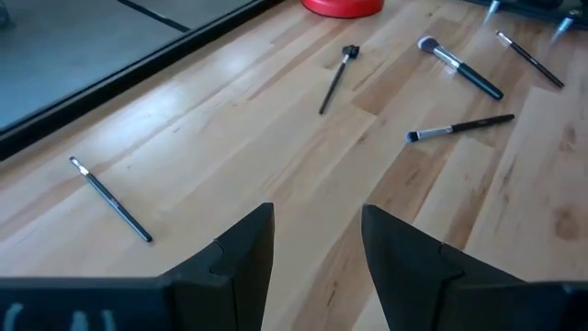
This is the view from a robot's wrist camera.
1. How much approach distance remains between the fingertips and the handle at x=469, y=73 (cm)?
30.6 cm
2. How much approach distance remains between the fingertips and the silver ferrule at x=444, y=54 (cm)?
34.4 cm
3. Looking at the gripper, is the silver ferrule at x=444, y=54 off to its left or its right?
Right
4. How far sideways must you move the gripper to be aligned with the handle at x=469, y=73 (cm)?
21.3 cm right
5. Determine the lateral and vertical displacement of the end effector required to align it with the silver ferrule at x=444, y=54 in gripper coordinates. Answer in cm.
19.4 cm right, 6.4 cm up
